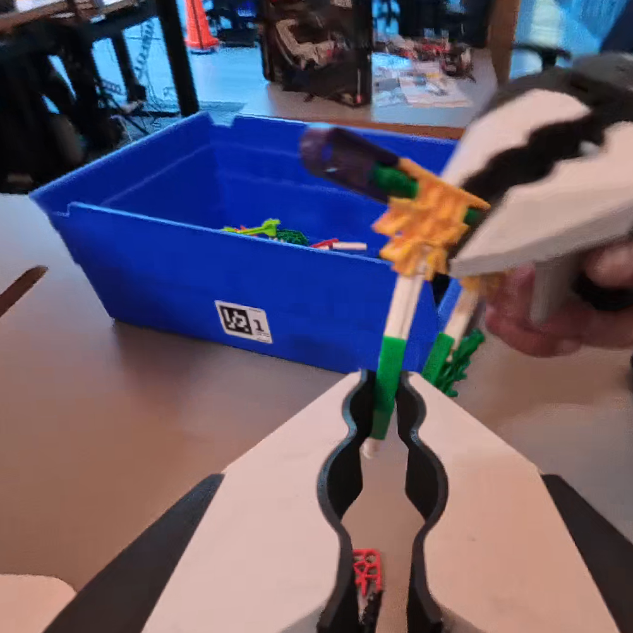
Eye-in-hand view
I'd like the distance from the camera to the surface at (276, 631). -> 6.0 centimetres
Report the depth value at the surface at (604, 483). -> 27.0 centimetres
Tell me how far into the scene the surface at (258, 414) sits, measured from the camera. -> 34.6 centimetres
